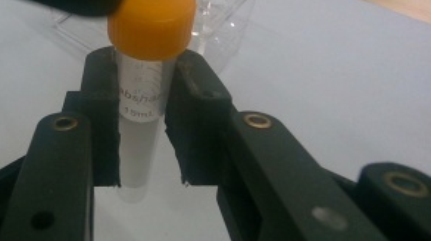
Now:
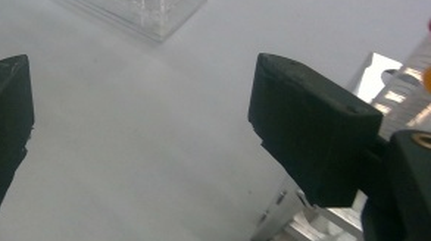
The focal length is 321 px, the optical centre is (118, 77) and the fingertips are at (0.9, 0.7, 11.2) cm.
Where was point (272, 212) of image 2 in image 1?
out of view
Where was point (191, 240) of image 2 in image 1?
out of view
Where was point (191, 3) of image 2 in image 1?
[224, 57]
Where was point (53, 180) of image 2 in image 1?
out of view
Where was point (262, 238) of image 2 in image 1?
out of view
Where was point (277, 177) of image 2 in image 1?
out of view
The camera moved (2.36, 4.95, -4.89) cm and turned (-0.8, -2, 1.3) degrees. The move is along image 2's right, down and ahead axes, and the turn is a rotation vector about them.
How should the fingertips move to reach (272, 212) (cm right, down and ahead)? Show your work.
Match in image 1: out of view, so can't triangulate
Estimated depth ≈ 15.4 cm
Right of the camera = (x - centre x) · depth / focal length = (272 - 118) · 15.4 / 321 = 7.4 cm
Down from the camera = (y - centre y) · depth / focal length = (212 - 77) · 15.4 / 321 = 6.5 cm
Offset = (right, down, depth) - fingertips = (7.4, 6.5, 15.4) - (0.9, 0.7, 11.2) = (6.5, 5.8, 4.2) cm
Between the fingers? no
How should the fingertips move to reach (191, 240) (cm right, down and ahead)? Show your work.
Match in image 1: out of view, so can't triangulate
Estimated depth ≈ 18.3 cm
Right of the camera = (x - centre x) · depth / focal length = (191 - 118) · 18.3 / 321 = 4.2 cm
Down from the camera = (y - centre y) · depth / focal length = (240 - 77) · 18.3 / 321 = 9.3 cm
Offset = (right, down, depth) - fingertips = (4.2, 9.3, 18.3) - (0.9, 0.7, 11.2) = (3.3, 8.6, 7.1) cm
Between the fingers? no
